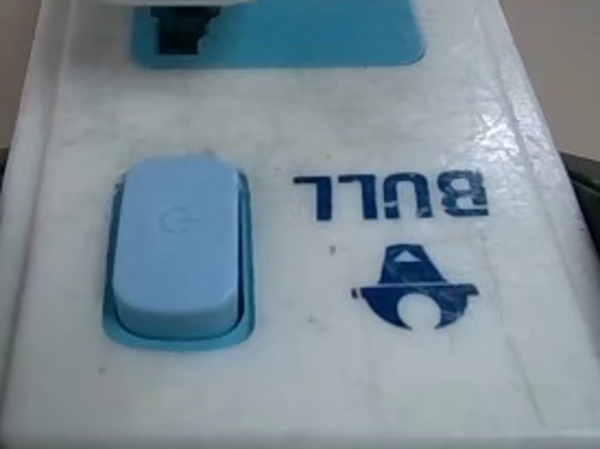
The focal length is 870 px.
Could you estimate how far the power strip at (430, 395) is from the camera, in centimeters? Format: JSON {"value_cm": 6.9}
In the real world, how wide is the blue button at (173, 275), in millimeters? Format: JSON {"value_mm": 11}
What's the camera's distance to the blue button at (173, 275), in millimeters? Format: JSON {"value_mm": 73}
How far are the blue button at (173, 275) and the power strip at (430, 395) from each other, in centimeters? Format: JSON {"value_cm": 2.3}
